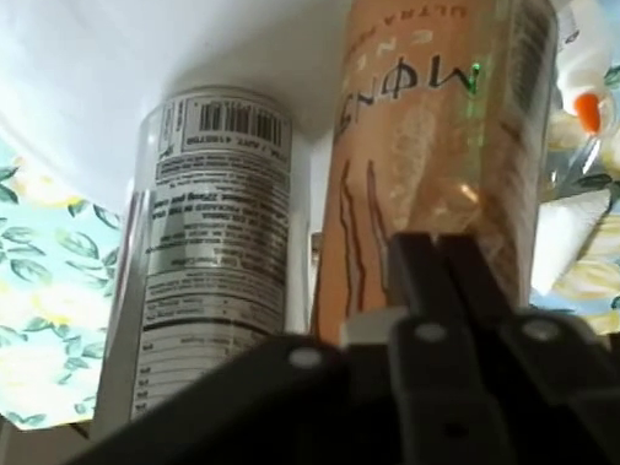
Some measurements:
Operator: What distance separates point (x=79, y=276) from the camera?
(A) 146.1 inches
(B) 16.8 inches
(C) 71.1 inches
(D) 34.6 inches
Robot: D
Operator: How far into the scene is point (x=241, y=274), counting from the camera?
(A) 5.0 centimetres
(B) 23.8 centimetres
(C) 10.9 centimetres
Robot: B
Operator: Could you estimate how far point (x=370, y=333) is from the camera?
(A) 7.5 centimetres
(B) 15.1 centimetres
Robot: B
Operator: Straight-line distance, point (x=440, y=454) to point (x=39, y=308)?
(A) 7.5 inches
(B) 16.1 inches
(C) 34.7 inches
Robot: C
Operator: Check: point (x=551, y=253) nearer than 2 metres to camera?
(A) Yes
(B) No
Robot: A
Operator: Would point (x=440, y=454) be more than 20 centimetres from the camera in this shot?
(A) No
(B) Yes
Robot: A
